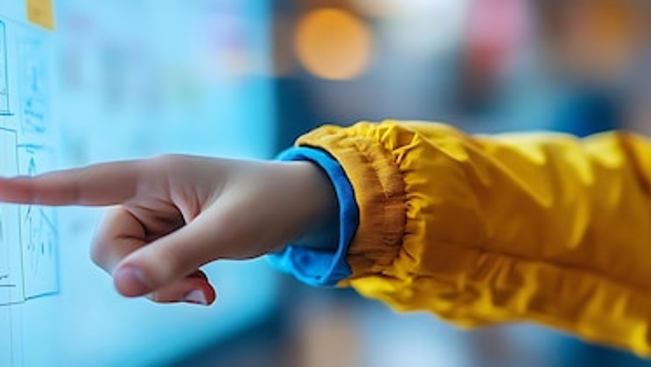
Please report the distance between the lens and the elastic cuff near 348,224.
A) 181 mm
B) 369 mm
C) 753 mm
C
